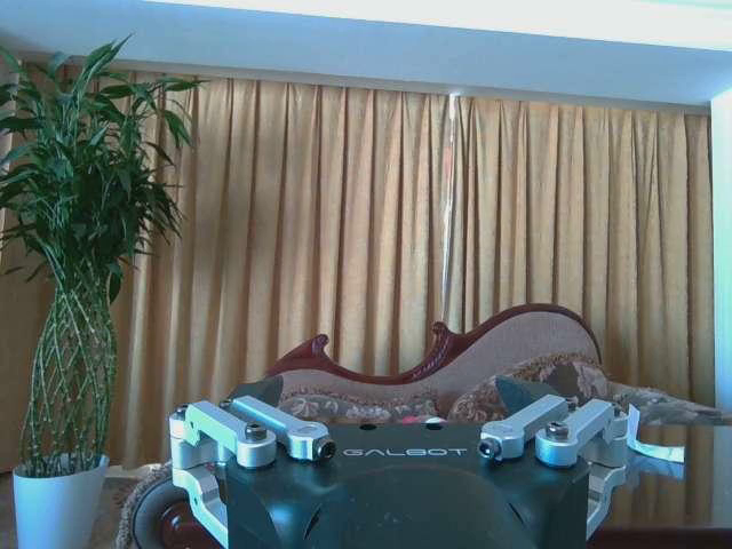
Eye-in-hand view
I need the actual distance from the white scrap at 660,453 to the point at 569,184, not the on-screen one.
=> around 7.9 ft
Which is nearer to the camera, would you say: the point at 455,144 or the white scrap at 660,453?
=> the white scrap at 660,453
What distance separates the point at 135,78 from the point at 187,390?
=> around 6.0 ft
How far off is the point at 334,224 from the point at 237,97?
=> around 3.1 ft
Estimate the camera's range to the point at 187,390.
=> around 8.4 ft
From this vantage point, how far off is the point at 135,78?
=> around 8.4 ft
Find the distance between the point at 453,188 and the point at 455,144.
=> around 0.9 ft
